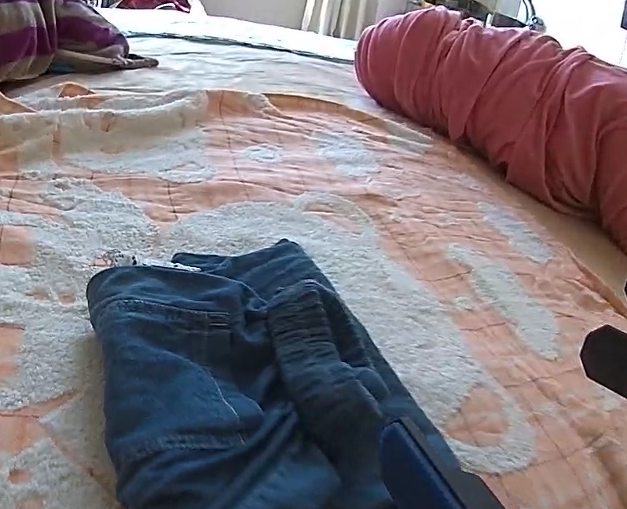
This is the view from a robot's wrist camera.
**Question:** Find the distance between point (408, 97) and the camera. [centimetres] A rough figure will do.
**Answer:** 95 cm.

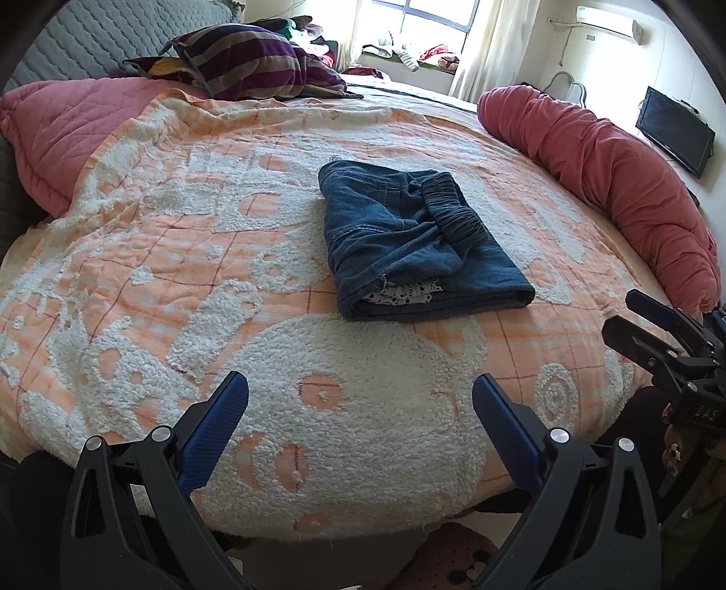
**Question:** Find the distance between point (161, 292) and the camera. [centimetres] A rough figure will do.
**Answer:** 18 cm.

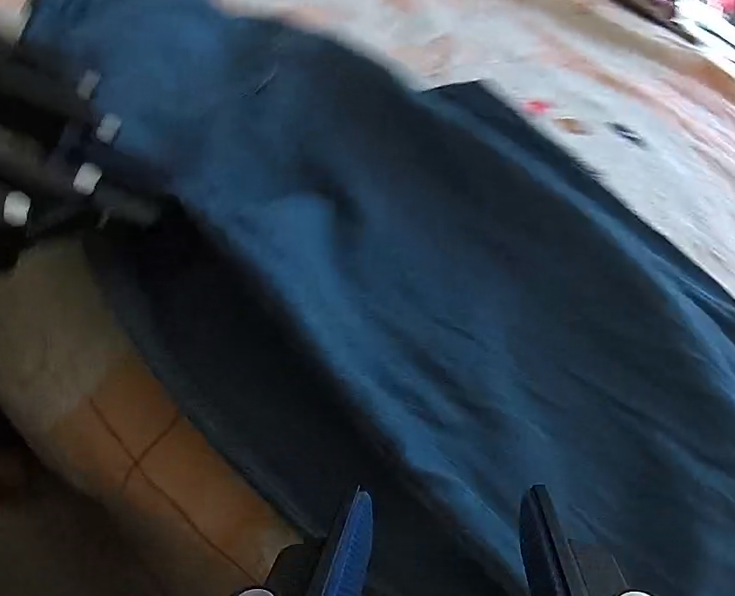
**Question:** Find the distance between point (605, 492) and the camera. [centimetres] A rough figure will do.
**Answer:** 15 cm.

